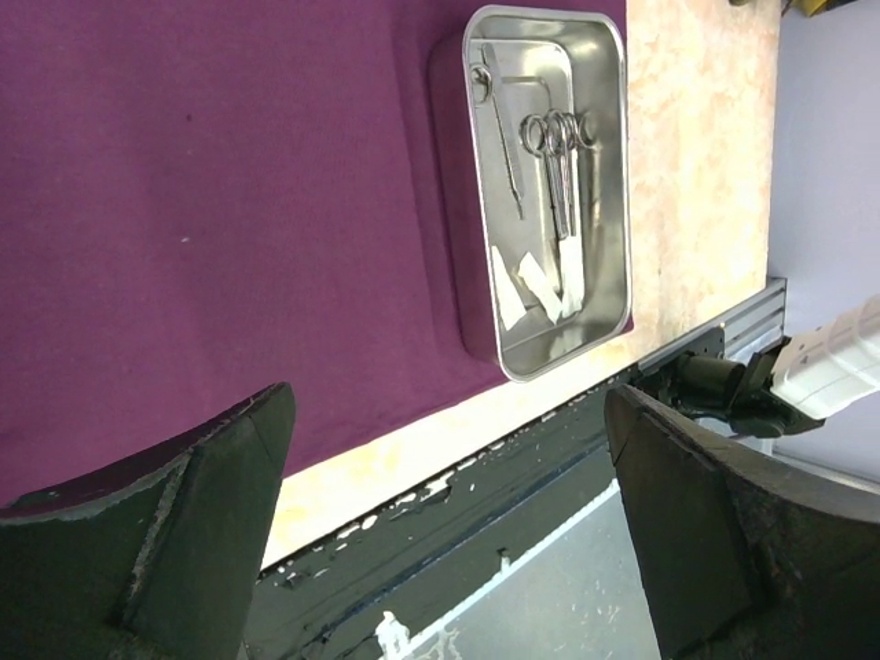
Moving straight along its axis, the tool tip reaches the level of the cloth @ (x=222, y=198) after 146 mm.
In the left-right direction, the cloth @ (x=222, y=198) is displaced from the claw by 118 mm to the left.
